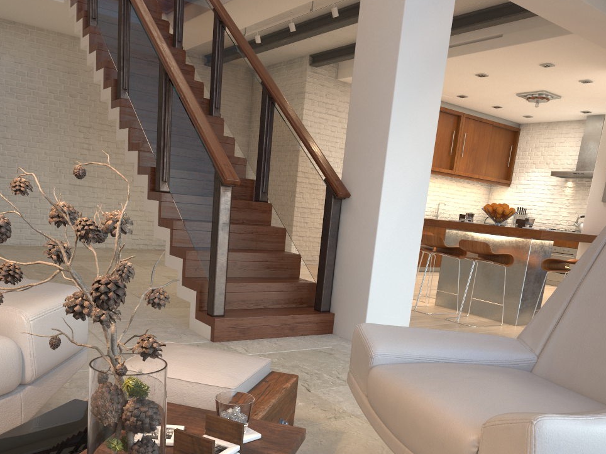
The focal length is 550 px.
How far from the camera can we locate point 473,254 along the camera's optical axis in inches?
222

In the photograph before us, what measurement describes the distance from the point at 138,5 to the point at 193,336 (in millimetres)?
2783

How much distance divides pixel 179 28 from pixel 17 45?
8.94 feet

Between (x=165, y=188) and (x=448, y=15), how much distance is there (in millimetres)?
2338

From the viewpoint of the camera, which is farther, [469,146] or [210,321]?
[469,146]

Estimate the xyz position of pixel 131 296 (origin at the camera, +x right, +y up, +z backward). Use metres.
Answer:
(-1.52, -0.61, -4.82)

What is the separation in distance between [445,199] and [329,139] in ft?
9.64

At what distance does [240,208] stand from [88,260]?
318 cm

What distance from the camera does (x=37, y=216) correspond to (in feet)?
26.1

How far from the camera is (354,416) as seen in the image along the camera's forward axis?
7.99 ft

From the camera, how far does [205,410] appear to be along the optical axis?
1.36 metres

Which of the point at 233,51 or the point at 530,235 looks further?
the point at 233,51

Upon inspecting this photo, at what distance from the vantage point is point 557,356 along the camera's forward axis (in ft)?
6.23

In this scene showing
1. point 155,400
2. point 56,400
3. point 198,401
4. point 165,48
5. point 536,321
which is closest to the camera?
point 155,400

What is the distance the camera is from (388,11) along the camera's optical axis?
12.6ft

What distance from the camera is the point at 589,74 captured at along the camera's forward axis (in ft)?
23.4

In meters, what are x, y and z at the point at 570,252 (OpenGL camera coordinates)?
(4.43, -0.43, -9.14)

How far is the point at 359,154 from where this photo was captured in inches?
157

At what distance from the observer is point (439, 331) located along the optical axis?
2.07 metres

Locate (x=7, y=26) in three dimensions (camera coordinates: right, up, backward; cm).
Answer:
(-378, 251, -768)

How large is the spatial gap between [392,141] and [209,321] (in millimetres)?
1697

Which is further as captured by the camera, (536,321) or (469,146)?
(469,146)

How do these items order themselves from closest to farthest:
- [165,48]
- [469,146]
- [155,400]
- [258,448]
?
[155,400] → [258,448] → [165,48] → [469,146]
